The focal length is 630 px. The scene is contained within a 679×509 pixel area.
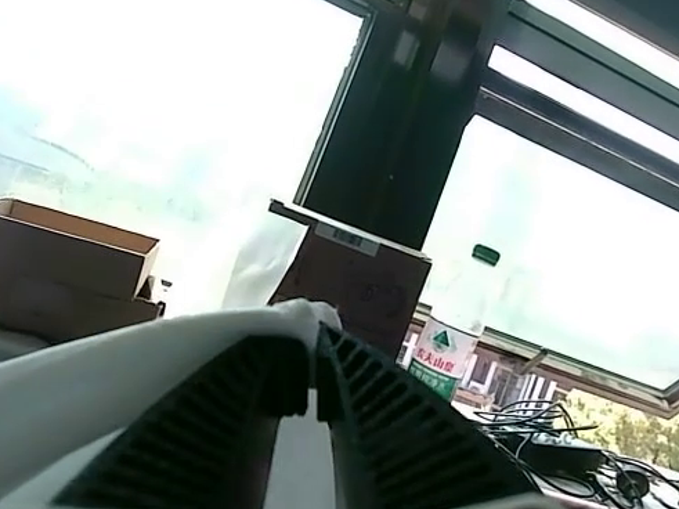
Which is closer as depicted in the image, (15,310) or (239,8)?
(15,310)

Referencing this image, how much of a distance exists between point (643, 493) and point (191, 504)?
74.3 centimetres

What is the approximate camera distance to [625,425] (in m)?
1.099

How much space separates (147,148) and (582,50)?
603mm

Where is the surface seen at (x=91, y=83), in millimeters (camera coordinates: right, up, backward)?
(-318, 219, -798)

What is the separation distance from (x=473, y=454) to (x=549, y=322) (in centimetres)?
98.0

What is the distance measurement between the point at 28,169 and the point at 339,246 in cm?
43.0

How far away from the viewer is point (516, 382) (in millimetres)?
1008

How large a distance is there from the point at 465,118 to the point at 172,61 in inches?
15.27

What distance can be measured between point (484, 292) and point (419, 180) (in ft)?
0.547

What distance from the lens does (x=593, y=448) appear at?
74.2cm

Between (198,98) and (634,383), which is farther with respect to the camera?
(634,383)

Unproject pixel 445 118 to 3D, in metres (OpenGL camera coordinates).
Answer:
(0.139, 0.177, -0.812)

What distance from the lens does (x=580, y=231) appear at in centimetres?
98.0

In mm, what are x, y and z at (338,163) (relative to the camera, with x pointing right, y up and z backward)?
(-2, 117, -807)

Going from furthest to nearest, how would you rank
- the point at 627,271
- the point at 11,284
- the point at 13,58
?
the point at 627,271 > the point at 13,58 > the point at 11,284

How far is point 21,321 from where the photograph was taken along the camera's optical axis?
24.73 inches

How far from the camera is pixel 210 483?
8.8cm

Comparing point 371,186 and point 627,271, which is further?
point 627,271

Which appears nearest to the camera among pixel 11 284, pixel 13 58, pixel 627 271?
pixel 11 284

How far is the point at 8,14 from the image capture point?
76.1 centimetres

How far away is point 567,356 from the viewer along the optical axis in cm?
103.0

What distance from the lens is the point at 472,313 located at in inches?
30.60
